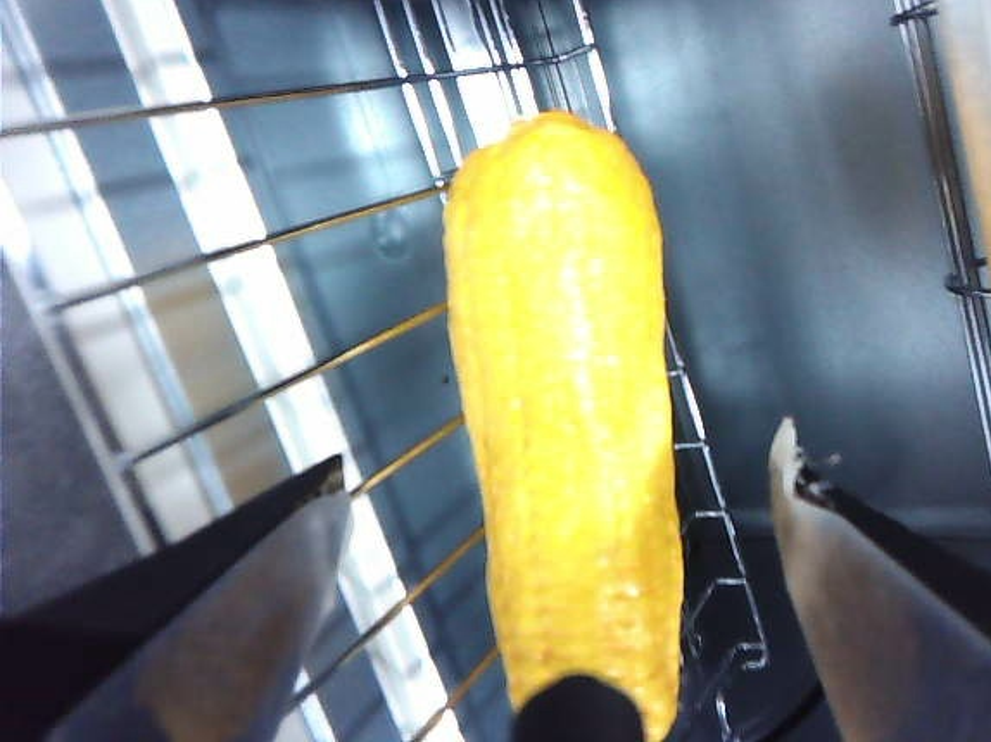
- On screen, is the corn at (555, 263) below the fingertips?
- no
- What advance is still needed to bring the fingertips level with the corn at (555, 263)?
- 24 mm
